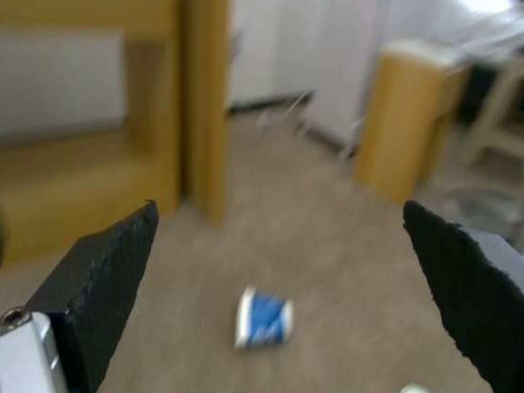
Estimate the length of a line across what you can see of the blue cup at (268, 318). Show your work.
True span ≈ 12.4 cm
Opposite edges: (236, 317), (292, 320)
Span in the image = √((292 - 236)² + (320 - 317)²) = 56 px
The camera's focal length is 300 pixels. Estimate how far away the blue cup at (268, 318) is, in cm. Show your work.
Distance = focal length · true span / span in the image = 300 · 12.4 / 56 = 66.4 cm
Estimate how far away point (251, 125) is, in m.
1.626
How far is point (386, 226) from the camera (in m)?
1.072
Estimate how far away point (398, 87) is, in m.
1.069
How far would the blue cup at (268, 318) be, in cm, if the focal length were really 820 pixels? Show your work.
Distance = focal length · true span / span in the image = 820 · 12.4 / 56 = 181.6 cm
